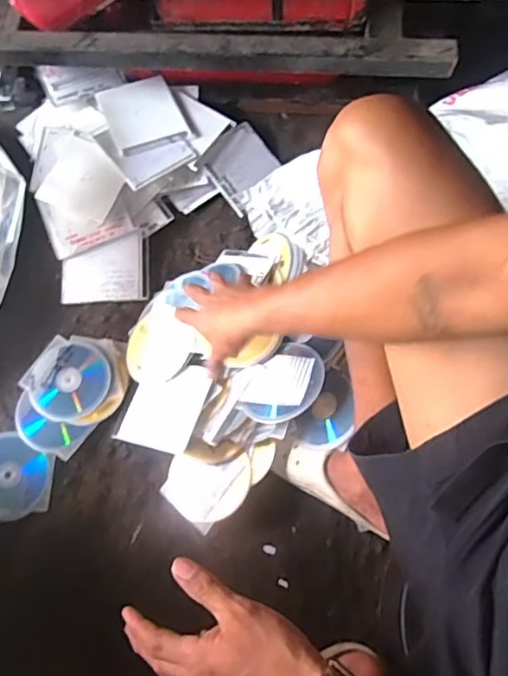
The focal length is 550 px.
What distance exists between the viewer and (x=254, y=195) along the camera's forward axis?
33.46 inches

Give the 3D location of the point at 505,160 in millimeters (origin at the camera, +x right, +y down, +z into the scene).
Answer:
(353, -256, 799)

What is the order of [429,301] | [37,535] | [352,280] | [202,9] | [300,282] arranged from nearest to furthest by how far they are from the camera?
[429,301]
[352,280]
[300,282]
[37,535]
[202,9]

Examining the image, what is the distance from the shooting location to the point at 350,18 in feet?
2.603

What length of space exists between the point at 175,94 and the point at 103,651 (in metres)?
0.838

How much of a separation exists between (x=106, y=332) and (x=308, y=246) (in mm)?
330

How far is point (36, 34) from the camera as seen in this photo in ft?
2.578

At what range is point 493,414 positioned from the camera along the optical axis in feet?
1.597

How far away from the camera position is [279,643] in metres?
0.419

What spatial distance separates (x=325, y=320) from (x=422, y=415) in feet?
0.436

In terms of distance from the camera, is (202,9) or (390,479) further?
(202,9)

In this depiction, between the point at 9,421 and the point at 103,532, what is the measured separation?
0.208m

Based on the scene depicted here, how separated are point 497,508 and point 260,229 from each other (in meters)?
0.548

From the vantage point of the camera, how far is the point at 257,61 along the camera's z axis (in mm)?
782

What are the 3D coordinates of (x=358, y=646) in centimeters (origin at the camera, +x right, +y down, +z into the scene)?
(11.6, 34.8, 65.9)

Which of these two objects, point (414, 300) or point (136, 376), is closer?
point (414, 300)

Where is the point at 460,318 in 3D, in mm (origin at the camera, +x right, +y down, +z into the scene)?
(147, -16, 411)

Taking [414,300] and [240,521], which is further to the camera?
[240,521]

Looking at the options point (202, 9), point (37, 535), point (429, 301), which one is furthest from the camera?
point (202, 9)

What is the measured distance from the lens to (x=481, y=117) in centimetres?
81.8

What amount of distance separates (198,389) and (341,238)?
31.6 cm

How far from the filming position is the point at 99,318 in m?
0.835

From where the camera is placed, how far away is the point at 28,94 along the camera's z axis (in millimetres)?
902
